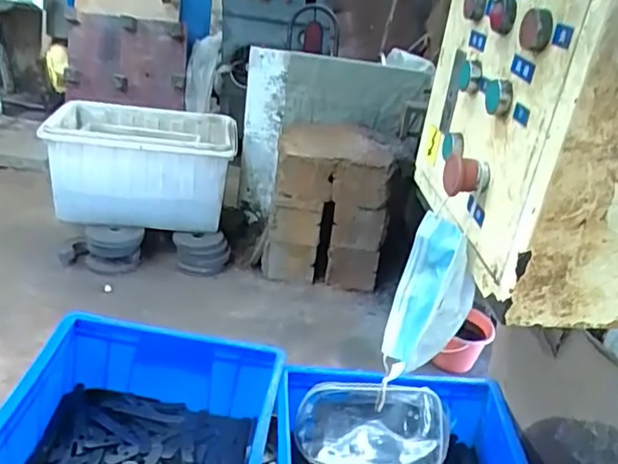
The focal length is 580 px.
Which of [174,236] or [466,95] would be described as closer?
[466,95]

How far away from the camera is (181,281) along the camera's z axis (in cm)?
227.8

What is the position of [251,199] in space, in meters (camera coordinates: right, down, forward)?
(-0.242, -0.139, 2.473)

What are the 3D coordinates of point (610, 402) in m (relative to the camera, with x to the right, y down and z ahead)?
(0.300, 0.169, 0.564)

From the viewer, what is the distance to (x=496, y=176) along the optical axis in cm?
49.3

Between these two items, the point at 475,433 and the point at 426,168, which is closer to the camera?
the point at 426,168

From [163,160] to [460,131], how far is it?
1.592m

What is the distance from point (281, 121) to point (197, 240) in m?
0.604

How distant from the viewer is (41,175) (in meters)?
2.712

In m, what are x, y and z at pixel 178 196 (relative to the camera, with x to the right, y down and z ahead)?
(-0.448, -0.123, 2.020)

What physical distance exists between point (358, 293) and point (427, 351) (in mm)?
1678

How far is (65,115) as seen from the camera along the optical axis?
7.027 feet

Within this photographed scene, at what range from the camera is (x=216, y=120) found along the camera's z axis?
7.930ft

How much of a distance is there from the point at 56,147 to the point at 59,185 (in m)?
0.140

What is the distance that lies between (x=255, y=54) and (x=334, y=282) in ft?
3.165

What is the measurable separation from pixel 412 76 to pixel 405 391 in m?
1.864

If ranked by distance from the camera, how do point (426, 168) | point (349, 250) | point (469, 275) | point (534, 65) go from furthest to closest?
point (349, 250)
point (426, 168)
point (469, 275)
point (534, 65)

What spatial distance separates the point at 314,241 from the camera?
7.142ft

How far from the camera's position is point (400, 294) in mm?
608

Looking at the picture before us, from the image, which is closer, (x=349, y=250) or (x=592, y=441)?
(x=592, y=441)

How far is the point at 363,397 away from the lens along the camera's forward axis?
0.780 m

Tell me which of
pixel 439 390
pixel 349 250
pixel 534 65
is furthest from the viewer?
pixel 349 250

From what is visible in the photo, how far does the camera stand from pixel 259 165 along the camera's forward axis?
257.8cm
